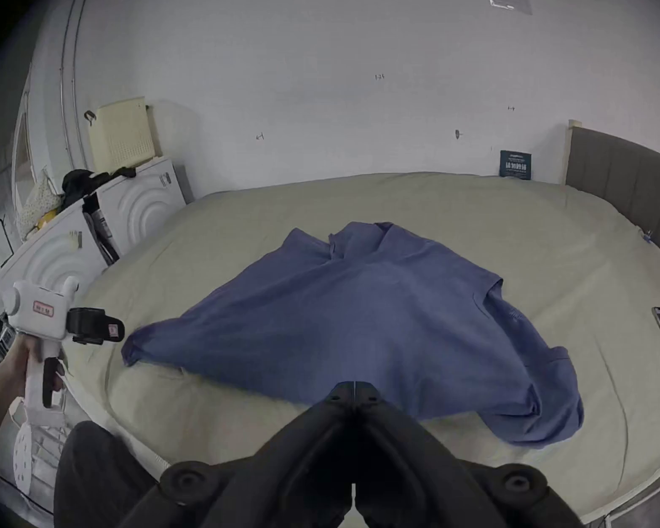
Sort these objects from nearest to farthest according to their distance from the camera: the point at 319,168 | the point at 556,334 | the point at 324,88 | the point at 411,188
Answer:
the point at 556,334
the point at 411,188
the point at 324,88
the point at 319,168

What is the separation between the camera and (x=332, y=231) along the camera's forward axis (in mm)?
544

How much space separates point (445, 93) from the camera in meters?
0.800

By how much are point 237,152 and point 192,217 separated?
19.65 inches

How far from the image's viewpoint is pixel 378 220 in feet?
1.829

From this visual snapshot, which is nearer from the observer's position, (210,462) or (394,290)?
(210,462)

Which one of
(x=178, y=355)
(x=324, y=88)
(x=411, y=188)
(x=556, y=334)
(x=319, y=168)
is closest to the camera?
(x=556, y=334)

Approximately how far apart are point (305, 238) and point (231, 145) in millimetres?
1055

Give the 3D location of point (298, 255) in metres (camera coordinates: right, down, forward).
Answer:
(-0.062, -0.018, 0.471)

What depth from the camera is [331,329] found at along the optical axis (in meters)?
0.303

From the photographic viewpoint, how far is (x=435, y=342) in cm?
24.7

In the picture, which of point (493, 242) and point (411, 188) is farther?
point (411, 188)

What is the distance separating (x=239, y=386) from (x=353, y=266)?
0.257 metres

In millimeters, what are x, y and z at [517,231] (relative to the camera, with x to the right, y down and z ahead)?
(416, -81, 422)

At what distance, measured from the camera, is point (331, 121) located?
101.0cm

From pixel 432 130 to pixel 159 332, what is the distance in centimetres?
118.6

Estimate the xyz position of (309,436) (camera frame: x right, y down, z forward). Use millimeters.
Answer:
(-8, 55, 64)

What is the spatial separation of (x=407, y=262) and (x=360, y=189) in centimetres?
49.6

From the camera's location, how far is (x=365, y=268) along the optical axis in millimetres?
397

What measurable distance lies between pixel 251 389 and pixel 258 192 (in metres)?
0.981

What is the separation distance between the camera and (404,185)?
79.4cm

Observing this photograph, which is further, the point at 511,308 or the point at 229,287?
the point at 229,287

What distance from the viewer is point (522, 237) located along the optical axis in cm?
40.0
